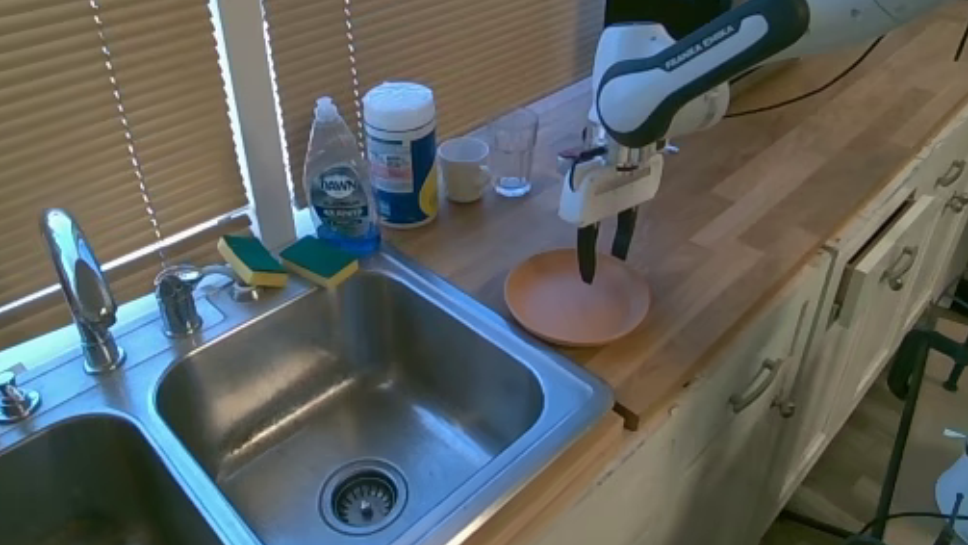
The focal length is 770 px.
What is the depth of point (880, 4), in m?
0.716
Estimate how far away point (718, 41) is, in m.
0.782
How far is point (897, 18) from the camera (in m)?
0.726
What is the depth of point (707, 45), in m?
0.790
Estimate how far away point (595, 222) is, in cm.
101.7
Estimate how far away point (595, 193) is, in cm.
98.5
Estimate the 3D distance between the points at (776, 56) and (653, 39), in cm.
19.7
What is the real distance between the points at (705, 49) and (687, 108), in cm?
9.5
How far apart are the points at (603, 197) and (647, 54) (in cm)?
19.0
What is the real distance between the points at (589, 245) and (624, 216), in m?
0.092
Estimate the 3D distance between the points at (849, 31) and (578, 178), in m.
0.351
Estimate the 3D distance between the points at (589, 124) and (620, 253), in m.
0.210
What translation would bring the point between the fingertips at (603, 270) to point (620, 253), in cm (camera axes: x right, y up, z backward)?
2.8, 2.3, -1.8
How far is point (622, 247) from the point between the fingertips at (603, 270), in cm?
4.5
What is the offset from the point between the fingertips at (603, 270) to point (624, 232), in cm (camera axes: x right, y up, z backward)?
3.1, 5.4, -0.7
